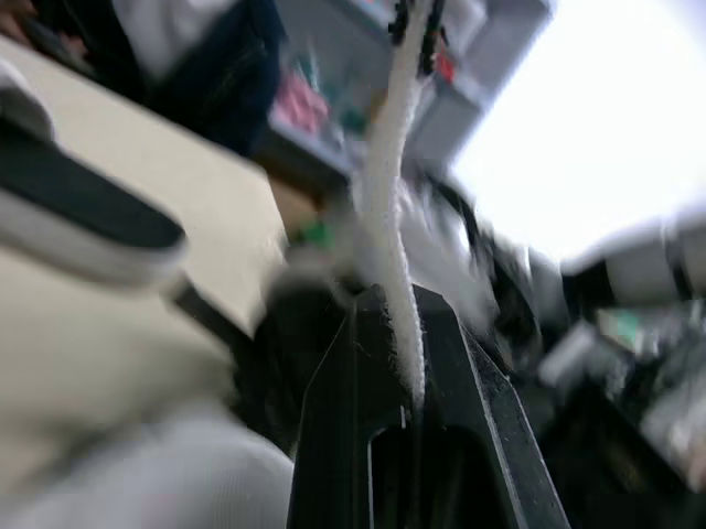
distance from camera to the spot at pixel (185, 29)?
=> 79.7 centimeters
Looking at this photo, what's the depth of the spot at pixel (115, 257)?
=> 25.7 centimeters
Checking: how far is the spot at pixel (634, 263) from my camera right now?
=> 30.8 centimeters
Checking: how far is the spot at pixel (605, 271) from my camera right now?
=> 32.3 centimeters
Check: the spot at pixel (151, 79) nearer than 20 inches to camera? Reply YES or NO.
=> NO
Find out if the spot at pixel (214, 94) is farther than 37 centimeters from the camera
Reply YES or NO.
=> YES
